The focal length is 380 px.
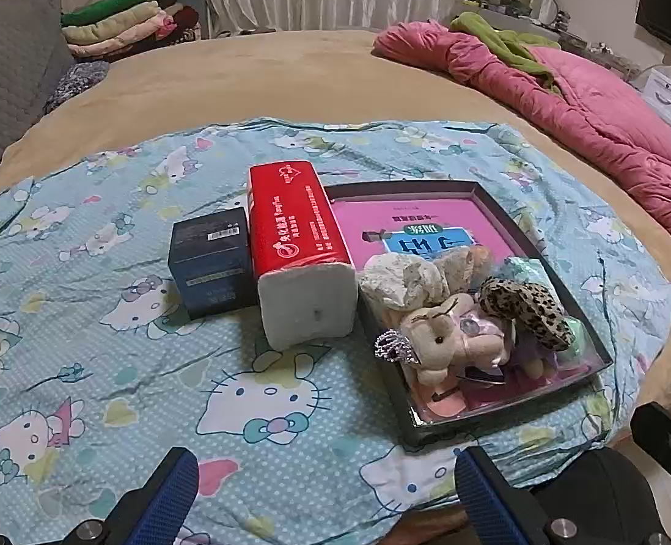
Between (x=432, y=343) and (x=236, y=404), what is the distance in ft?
0.525

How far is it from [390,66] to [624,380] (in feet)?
3.566

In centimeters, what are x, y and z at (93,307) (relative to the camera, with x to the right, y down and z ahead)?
(-25.9, 2.6, 34.3)

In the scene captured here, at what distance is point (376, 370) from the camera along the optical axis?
0.308 metres

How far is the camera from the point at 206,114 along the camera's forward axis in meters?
0.701

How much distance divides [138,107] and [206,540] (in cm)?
91.5

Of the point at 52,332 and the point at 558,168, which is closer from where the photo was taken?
the point at 52,332

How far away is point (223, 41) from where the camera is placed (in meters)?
1.370

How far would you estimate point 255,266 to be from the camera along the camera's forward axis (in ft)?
0.912

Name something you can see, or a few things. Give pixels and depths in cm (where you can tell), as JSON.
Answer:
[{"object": "cream lace scrunchie", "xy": [404, 280]}, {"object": "red-and-white tissue pack", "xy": [300, 253], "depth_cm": 28.0}, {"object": "round tan bed", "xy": [272, 76], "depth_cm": 91.1}, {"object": "small dark-blue box", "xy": [211, 265], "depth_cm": 32.0}, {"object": "light-blue cartoon-cat sheet", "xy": [101, 351], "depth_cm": 30.3}]

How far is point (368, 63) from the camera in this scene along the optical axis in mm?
1072

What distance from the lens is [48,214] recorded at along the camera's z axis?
1.547ft

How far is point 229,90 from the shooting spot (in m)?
0.818

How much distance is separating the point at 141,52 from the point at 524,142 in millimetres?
1697

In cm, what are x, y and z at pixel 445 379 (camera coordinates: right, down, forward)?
(7.5, 7.0, 24.0)

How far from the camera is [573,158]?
71.4 centimetres

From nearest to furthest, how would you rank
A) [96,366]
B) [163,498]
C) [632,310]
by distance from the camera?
1. [163,498]
2. [96,366]
3. [632,310]

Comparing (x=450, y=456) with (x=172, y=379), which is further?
(x=172, y=379)
